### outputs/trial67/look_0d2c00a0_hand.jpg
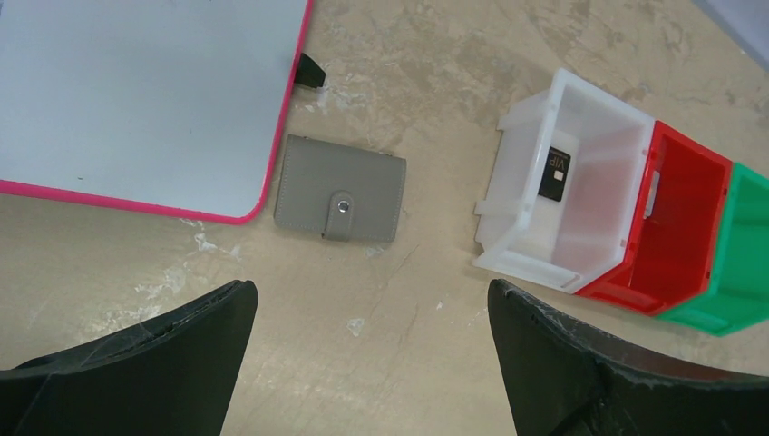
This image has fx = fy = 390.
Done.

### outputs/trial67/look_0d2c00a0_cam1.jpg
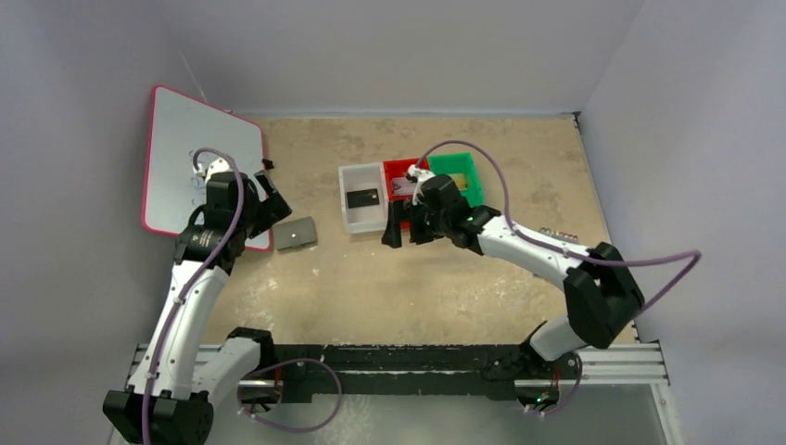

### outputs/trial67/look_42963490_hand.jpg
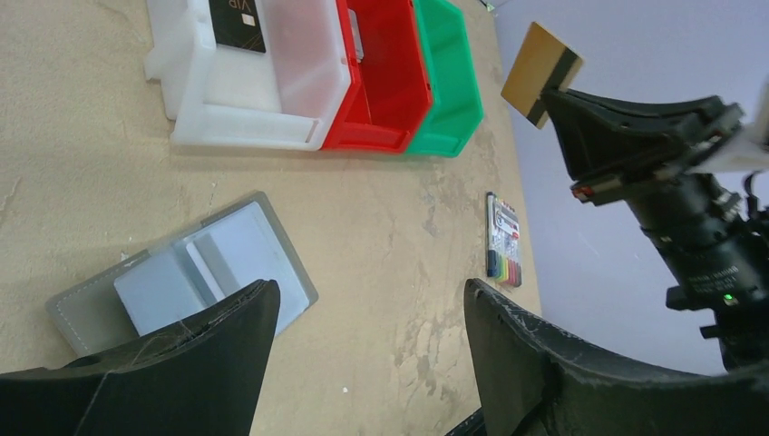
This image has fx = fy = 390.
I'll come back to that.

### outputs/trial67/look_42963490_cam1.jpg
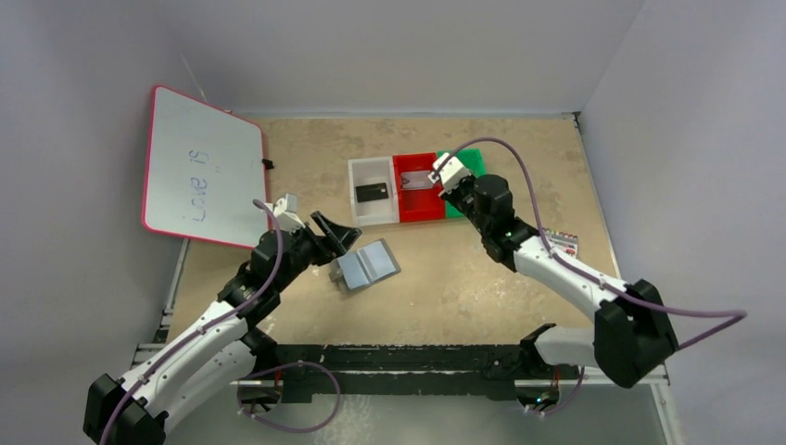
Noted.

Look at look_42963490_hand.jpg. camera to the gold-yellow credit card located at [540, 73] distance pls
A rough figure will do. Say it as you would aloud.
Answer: Thirteen inches
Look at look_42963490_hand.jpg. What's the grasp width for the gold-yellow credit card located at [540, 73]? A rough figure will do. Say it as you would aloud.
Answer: Two inches
